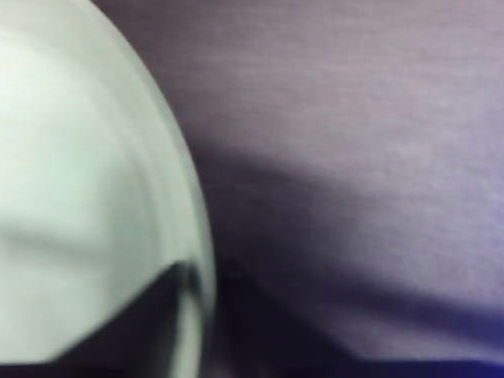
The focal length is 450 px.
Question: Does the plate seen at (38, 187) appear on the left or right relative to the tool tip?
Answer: left

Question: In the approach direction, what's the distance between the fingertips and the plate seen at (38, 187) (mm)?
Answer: 22

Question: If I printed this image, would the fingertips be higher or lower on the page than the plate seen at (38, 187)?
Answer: lower

